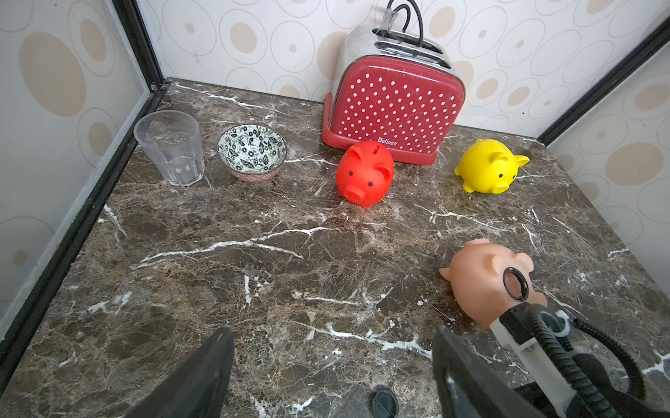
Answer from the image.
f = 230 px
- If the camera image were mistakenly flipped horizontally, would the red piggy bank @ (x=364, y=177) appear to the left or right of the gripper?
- Left
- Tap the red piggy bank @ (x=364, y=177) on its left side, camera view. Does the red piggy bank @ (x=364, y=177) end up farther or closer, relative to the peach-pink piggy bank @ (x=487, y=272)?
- Closer
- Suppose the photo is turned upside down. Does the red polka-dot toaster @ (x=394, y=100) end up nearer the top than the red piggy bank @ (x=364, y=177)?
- No
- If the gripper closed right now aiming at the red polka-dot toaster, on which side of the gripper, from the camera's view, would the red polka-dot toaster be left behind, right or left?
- Right
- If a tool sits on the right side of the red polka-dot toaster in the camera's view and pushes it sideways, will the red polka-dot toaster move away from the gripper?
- No
